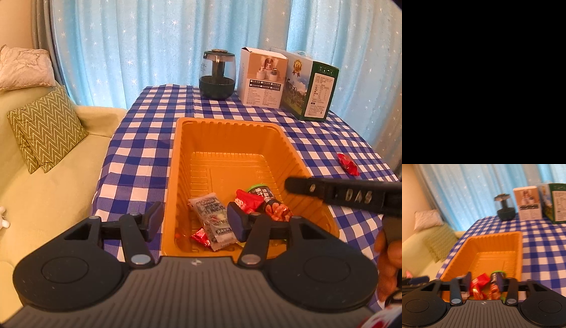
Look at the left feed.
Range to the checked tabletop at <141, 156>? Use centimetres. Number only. 36.4
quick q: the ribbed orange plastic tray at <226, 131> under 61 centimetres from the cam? Yep.
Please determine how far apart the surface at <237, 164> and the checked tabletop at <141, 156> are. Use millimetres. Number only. 192
